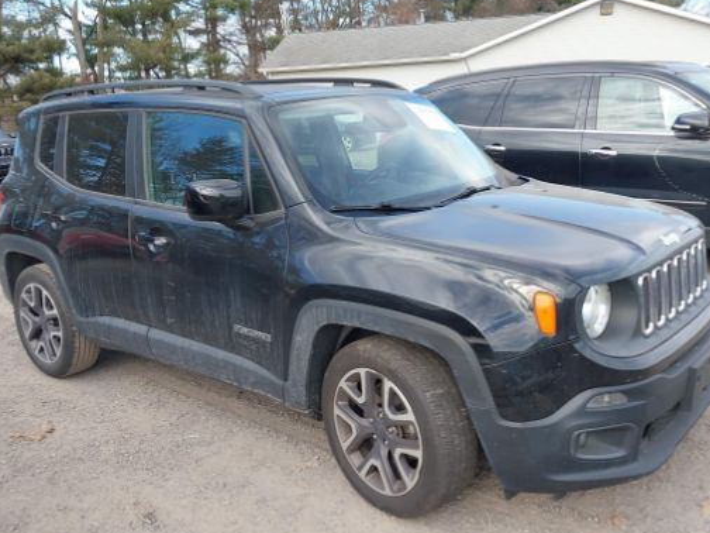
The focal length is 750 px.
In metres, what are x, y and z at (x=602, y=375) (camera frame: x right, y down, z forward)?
(0.90, 0.40, 2.75)

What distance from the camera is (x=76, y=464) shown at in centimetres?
384

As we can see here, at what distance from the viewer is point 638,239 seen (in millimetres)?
3137

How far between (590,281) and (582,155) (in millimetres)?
4134

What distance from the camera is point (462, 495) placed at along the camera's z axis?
3.38 meters

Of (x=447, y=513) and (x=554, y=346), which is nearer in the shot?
(x=554, y=346)

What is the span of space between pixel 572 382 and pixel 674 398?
0.53 metres

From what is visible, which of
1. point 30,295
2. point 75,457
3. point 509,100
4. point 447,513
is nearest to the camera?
point 447,513

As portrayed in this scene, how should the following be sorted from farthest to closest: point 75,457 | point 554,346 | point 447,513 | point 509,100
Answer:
1. point 509,100
2. point 75,457
3. point 447,513
4. point 554,346

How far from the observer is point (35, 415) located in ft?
14.6

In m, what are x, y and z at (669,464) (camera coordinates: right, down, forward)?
(1.49, 0.94, 3.55)

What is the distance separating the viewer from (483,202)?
358cm

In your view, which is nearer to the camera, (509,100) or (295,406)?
(295,406)

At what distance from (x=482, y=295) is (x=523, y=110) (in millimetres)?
4646

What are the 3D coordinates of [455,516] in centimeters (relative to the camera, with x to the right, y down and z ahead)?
(44, 109, 324)

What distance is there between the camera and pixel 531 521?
3195 mm

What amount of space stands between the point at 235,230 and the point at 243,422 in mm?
1247

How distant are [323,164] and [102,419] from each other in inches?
82.1

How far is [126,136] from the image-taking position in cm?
419

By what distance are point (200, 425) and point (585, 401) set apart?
230cm

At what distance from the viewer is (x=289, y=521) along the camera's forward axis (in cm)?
326

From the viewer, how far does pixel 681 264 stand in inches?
131

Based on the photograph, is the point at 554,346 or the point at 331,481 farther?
the point at 331,481
